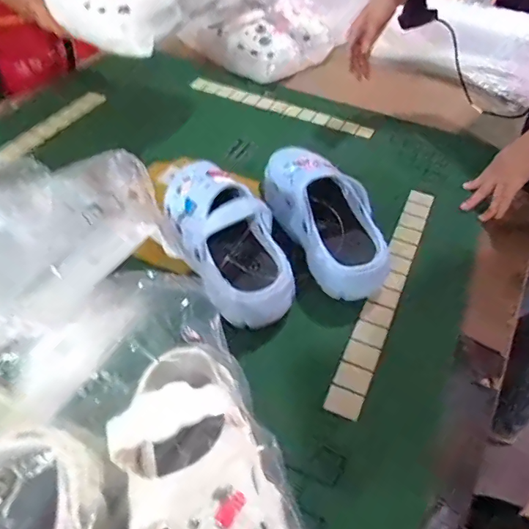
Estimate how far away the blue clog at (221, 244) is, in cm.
55.4
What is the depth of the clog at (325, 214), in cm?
60.6
